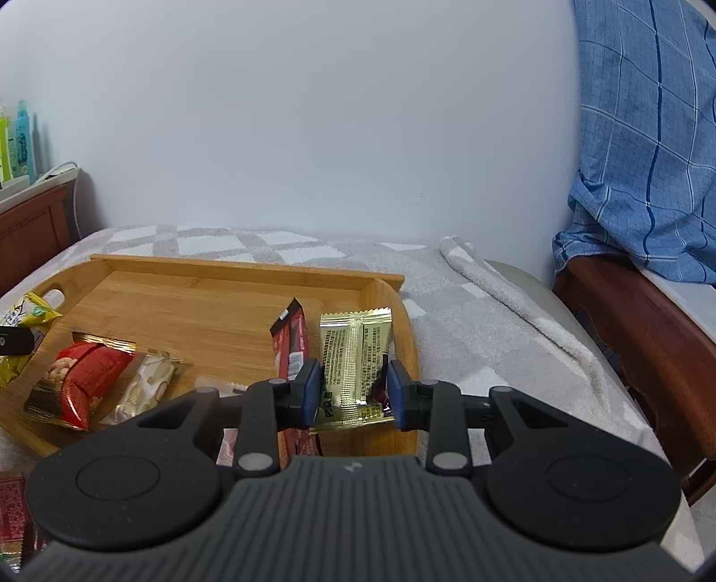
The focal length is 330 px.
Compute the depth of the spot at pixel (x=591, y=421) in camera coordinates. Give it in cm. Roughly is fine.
The depth is 20 centimetres.

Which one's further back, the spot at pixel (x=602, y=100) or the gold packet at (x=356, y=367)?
It's the spot at pixel (x=602, y=100).

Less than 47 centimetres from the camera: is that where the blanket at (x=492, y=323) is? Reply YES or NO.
YES

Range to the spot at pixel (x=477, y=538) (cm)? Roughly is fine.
Close to 4 centimetres.

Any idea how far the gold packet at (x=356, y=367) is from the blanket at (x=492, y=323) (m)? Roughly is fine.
Around 0.23 metres.

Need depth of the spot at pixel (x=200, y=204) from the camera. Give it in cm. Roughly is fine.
Maybe 55 centimetres.

